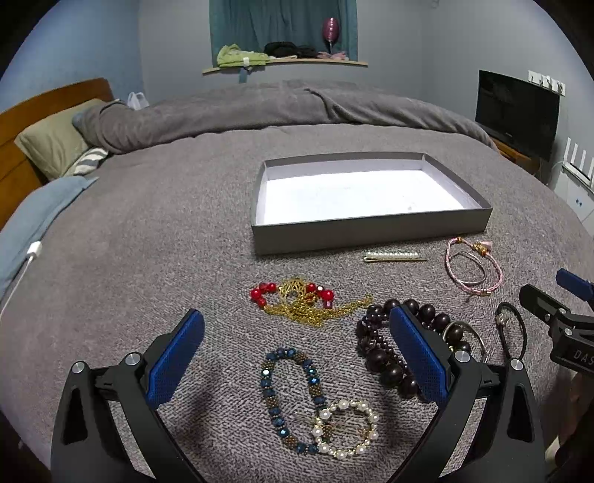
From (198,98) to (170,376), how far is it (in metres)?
1.226

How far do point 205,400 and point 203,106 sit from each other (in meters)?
0.940

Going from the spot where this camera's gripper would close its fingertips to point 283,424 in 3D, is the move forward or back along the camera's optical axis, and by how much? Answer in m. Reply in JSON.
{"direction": "back", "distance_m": 0.028}

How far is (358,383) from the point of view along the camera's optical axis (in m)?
0.123

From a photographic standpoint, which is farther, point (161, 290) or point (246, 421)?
point (161, 290)

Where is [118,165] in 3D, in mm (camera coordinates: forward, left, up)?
(588, 624, 283)

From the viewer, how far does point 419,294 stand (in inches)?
6.82

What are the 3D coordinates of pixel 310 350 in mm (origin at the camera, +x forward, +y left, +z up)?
(147, -10, -72)

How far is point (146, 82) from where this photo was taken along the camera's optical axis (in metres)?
1.470

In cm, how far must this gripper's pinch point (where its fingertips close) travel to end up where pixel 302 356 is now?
4.0

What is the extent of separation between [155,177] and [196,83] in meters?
1.957

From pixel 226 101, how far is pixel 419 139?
71.2 cm

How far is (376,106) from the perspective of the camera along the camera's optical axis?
658mm

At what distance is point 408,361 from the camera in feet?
0.278

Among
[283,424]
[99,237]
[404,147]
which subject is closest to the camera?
[283,424]

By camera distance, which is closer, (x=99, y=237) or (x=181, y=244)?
(x=181, y=244)

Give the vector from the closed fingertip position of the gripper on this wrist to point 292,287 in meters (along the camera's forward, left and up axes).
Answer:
(0.062, 0.003, 0.000)

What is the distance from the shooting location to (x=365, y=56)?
163.5 cm

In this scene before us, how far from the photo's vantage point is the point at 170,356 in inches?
2.84

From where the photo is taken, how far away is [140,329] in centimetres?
15.4

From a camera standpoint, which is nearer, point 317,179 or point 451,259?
point 451,259

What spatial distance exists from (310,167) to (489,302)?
31.4 centimetres

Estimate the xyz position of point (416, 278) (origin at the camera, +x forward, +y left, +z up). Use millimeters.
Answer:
(185, -108, -30)

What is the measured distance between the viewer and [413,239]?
0.223m

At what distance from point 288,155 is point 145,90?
2288 mm

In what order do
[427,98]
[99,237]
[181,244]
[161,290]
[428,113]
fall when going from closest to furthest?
1. [161,290]
2. [181,244]
3. [99,237]
4. [428,113]
5. [427,98]

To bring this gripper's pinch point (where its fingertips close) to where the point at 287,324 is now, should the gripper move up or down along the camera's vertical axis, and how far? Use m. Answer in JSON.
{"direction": "down", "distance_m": 0.024}
